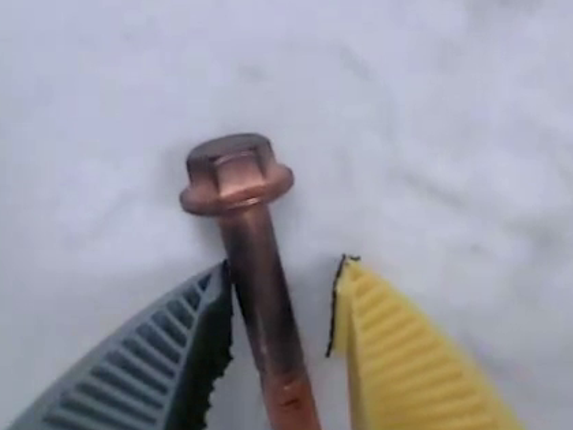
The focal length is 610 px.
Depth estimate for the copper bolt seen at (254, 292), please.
11.8 cm
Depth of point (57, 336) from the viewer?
15.0 cm
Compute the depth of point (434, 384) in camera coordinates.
9.3 cm
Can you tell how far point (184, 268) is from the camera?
14.0 cm
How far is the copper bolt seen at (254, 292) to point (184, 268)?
2.8 cm
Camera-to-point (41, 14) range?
12.7 cm
